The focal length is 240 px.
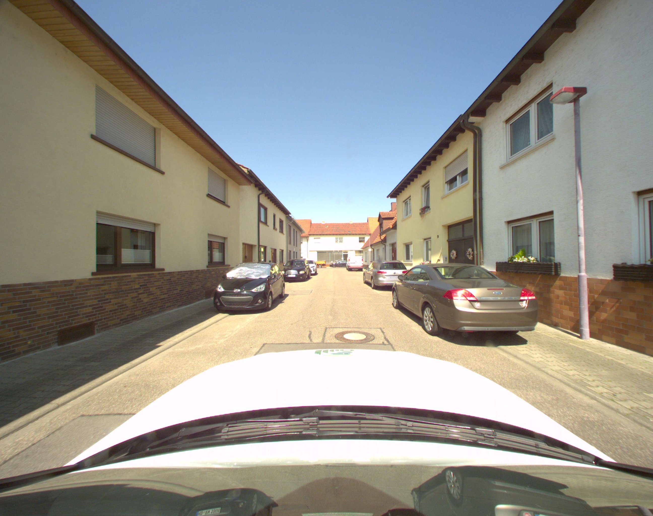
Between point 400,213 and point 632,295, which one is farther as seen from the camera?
point 400,213

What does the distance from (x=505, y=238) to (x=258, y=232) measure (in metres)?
13.3

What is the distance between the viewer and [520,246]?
645 cm

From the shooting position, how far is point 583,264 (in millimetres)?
4691

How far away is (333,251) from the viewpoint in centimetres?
4889

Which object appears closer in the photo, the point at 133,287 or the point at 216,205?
the point at 133,287

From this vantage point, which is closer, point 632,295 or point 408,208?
point 632,295

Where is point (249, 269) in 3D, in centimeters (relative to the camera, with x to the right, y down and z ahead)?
(-275, 43, 827)

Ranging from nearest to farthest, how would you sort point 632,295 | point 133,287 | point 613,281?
point 632,295
point 613,281
point 133,287

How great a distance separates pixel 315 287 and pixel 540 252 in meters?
9.78

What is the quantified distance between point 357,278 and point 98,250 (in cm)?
1587

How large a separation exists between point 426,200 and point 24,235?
46.1ft

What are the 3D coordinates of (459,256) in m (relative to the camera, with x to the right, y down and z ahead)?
(5.22, -0.01, 9.92)

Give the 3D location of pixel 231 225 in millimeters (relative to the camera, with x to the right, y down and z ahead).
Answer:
(-4894, -1497, 12044)

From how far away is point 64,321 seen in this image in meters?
4.45

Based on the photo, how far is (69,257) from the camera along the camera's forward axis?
4.58 meters

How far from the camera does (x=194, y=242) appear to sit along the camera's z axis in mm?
8751

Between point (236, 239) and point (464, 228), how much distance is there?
10.5m

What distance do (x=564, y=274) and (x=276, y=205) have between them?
18899 millimetres

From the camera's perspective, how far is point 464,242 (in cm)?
942

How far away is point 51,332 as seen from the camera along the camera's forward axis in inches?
169

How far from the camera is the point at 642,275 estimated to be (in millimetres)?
3619

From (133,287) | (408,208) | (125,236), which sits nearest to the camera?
(133,287)
